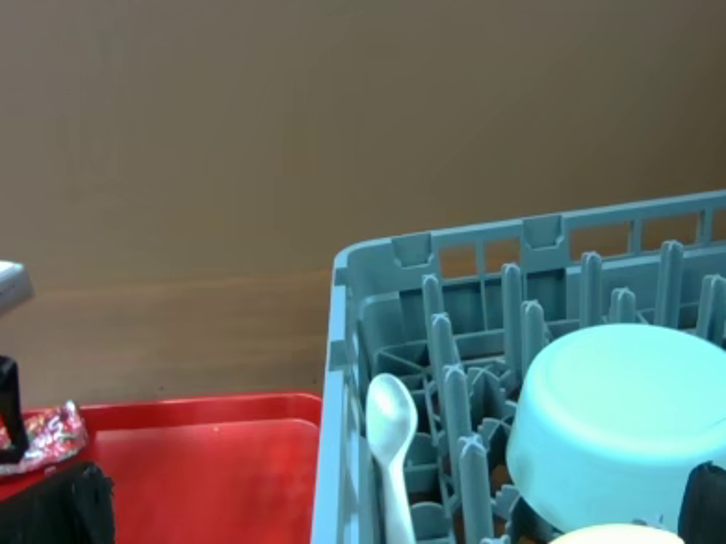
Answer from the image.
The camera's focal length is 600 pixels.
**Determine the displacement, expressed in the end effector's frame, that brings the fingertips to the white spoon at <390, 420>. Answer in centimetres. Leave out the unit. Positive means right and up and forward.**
[-0.4, -13.5, 18.8]

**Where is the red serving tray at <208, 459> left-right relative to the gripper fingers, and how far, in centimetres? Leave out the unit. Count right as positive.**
-12.4

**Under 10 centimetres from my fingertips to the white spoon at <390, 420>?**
No.

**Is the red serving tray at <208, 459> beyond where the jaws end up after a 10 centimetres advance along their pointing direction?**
Yes.

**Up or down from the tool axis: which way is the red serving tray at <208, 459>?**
down

